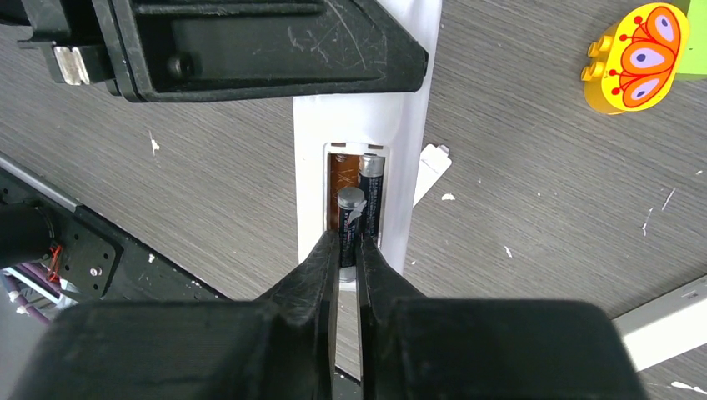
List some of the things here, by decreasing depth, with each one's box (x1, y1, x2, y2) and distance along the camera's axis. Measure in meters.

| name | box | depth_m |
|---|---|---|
| yellow butterfly toy block | [581, 2, 689, 114] | 0.221 |
| white plastic box | [293, 0, 442, 273] | 0.127 |

